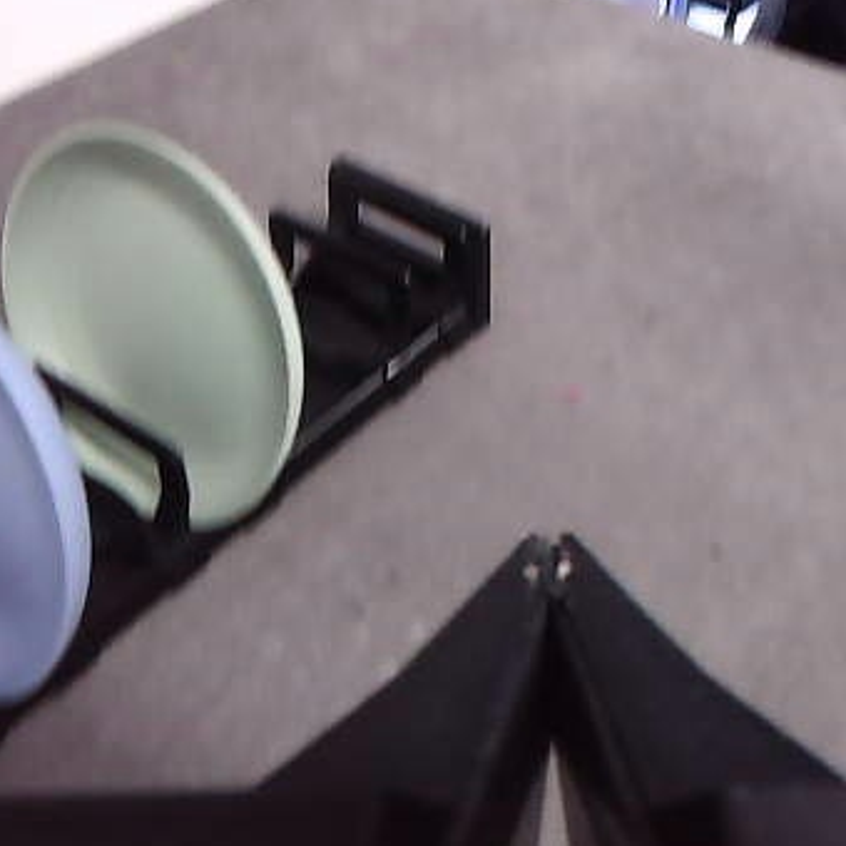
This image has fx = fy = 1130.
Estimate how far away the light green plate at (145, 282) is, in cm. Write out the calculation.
True span ≈ 19.1 cm
Edge pixels: (27, 166), (293, 439)
Span in pixels = √((293 − 27)² + (439 − 166)²) = 381 px
Distance from the camera = focal length × true span / span in pixels = 1130 × 19.1 / 381 = 56.6 cm
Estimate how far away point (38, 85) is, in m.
0.894
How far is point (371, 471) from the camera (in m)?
0.616
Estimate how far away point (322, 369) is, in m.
0.658
